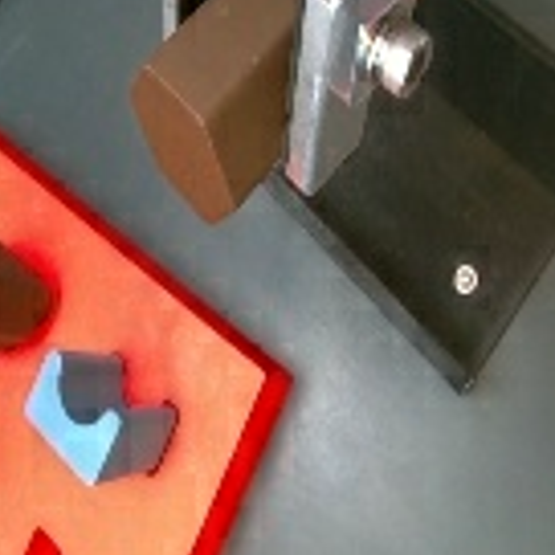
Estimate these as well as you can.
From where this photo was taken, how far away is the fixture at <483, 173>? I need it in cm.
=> It's roughly 30.0 centimeters from the lens.
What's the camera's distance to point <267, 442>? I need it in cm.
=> I'd say 32.1 centimeters.
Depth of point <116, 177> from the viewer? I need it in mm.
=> Roughly 358 millimeters.
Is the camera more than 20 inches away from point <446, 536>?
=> No
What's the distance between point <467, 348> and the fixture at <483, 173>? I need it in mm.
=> Roughly 60 millimeters in a straight line.
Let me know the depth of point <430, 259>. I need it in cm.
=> Its depth is about 30.3 centimeters.
